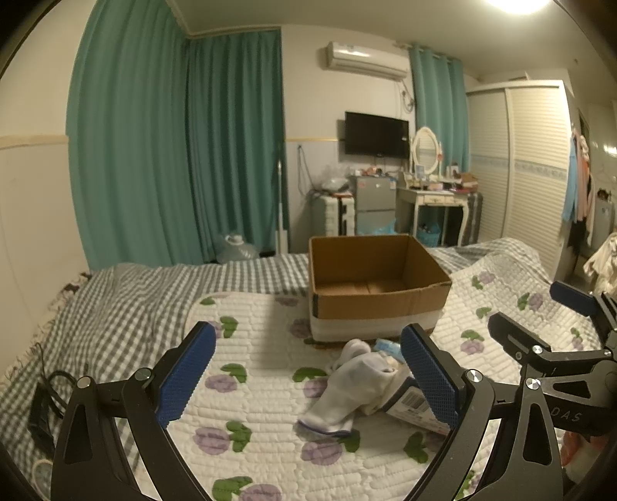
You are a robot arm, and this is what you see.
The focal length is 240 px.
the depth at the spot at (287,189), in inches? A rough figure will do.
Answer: 86 in
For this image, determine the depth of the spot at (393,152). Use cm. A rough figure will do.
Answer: 215 cm
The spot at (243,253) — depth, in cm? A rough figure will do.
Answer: 165 cm
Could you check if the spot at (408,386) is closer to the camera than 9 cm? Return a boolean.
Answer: false
